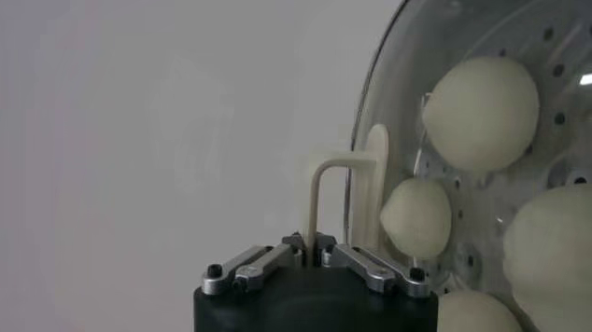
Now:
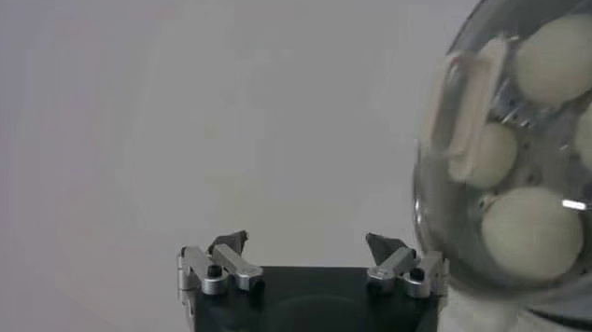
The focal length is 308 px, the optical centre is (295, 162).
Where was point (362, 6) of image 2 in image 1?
[236, 53]
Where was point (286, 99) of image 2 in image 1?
[186, 184]
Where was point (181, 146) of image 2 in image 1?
[89, 272]
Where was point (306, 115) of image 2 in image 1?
[215, 194]
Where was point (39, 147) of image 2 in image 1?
out of view
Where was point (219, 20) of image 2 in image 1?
[78, 119]
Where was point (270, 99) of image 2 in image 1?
[168, 190]
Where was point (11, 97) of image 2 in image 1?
out of view
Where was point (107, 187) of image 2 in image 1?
out of view
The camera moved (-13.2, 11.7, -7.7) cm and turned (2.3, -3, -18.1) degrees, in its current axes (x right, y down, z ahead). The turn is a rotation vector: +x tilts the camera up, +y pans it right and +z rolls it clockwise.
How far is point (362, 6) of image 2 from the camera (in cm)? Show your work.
Match in image 1: (236, 53)
Lens distortion: small
Corrected for the turn = (236, 53) rotated by (-2.3, 3, 18.1) degrees = (287, 57)
Shift in x = 287 - 362 = -75 px
Pixels from centre = 287 - 295 = -8 px
Depth = (focal length * move right - pixels from centre * move ahead) / shift = (308 * (-13.2) - (-8) * (-7.7)) / (-75) = (-4065.6 - 61.6) / (-75) = -4127.2 / (-75) = 55.0 cm
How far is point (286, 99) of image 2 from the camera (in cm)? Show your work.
Match in image 1: (186, 184)
Lens distortion: small
Corrected for the turn = (186, 184) rotated by (-2.3, 3, 18.1) degrees = (200, 164)
Shift in x = 200 - 286 = -86 px
Pixels from centre = 200 - 295 = -95 px
Depth = (focal length * move right - pixels from centre * move ahead) / shift = (308 * (-13.2) - (-95) * (-7.7)) / (-86) = (-4065.6 - 731.5) / (-86) = -4797.1 / (-86) = 55.8 cm
